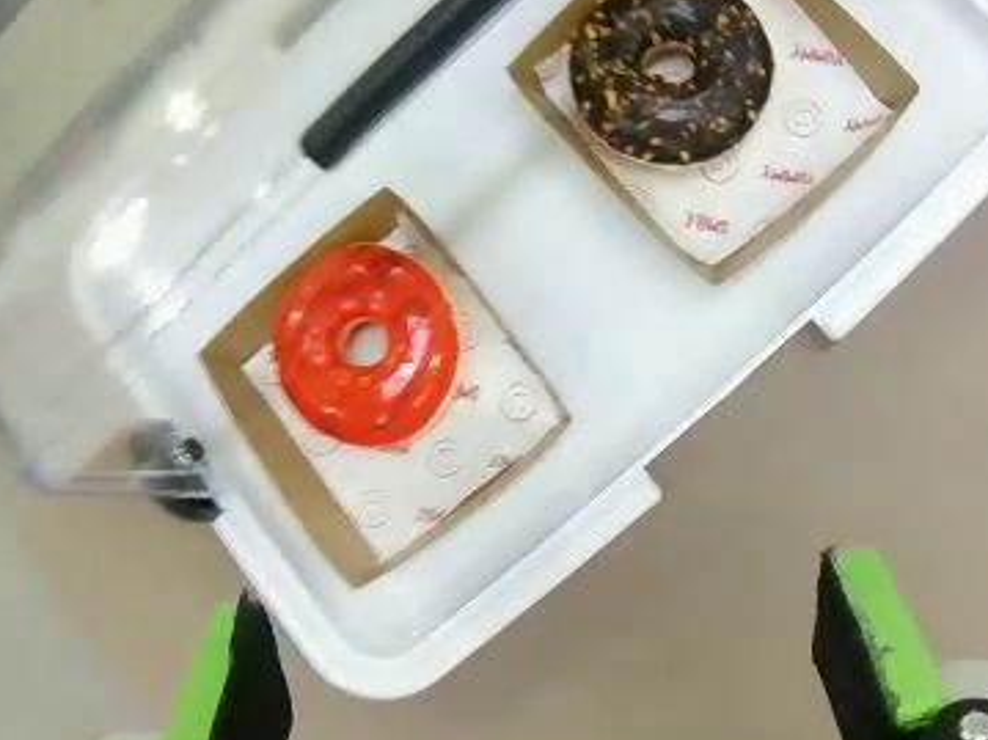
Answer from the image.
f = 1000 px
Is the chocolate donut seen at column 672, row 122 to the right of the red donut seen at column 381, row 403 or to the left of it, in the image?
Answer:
right
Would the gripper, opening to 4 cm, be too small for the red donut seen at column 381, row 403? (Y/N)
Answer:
Y
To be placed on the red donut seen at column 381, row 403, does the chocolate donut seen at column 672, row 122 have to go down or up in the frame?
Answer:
down
